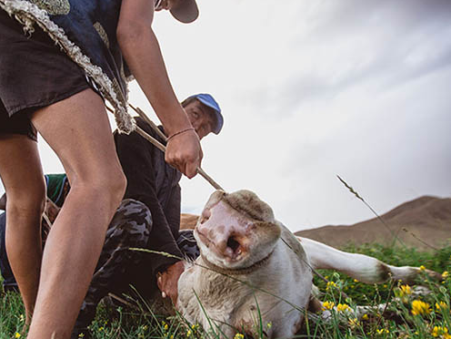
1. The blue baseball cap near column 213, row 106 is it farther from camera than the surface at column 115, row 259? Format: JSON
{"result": true}
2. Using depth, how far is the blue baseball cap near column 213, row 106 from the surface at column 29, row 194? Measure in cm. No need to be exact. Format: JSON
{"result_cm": 109}
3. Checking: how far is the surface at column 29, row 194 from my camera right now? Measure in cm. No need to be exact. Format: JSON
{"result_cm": 103}
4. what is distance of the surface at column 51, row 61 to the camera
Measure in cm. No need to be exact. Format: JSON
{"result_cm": 82}
